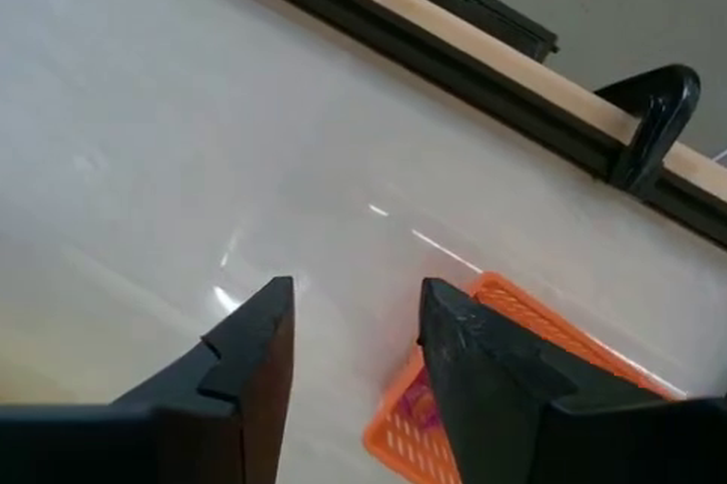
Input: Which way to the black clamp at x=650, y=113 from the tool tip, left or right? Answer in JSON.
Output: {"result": "right"}
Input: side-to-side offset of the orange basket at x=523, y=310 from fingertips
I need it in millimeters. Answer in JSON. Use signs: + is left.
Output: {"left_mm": -97}
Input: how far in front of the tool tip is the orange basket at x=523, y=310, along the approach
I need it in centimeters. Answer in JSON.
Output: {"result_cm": 13.4}
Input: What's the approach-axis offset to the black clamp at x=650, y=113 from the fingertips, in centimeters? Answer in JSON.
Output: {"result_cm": 18.7}
